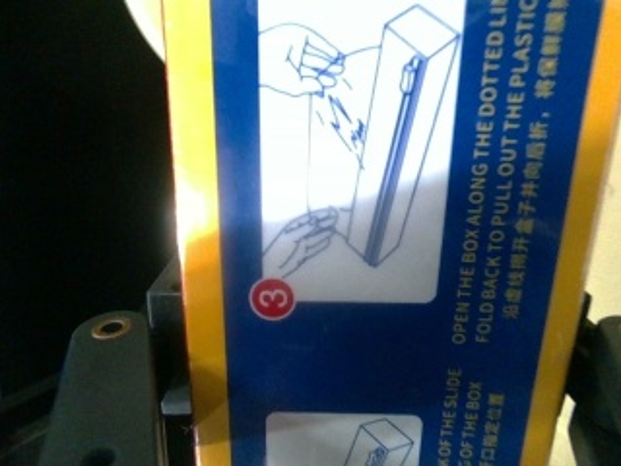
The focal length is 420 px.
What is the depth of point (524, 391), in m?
0.071
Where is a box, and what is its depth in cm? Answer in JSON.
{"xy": [391, 127], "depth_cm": 6.0}
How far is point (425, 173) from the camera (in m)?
0.062
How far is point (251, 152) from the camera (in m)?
0.062
